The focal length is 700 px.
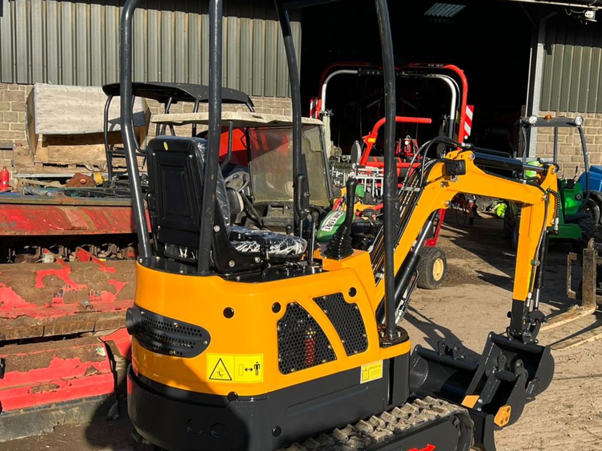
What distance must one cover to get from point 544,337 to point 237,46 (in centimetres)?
748

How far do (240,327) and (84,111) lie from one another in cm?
811

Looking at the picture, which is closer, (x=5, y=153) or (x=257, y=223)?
(x=257, y=223)

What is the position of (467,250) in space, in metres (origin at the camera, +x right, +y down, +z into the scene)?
(2.87, 0.44, 11.99)

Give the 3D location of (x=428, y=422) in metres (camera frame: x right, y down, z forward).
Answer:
(0.69, 1.06, 3.75)

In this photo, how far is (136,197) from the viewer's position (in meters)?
3.45

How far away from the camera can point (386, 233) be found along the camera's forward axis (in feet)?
11.3

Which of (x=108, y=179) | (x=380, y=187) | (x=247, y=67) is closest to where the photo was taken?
(x=108, y=179)

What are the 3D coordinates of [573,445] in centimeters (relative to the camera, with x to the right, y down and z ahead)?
(176, 142, 446)

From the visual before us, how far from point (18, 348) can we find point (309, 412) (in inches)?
98.8

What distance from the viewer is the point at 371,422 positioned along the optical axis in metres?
3.71

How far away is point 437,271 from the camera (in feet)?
29.7

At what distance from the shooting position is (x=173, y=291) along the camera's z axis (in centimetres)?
324

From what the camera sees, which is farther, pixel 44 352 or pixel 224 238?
pixel 44 352

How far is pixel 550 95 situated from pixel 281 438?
41.0 ft

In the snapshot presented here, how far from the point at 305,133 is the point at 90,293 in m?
3.05

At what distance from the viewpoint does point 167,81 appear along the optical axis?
11.5m

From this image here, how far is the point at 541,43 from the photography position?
1372 centimetres

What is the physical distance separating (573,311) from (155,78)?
291 inches

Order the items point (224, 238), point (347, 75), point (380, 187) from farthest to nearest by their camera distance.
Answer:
point (347, 75)
point (380, 187)
point (224, 238)

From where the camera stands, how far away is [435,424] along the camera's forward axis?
12.4 ft

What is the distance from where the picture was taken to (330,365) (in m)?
3.43

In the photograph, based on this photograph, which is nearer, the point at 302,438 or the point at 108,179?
the point at 302,438
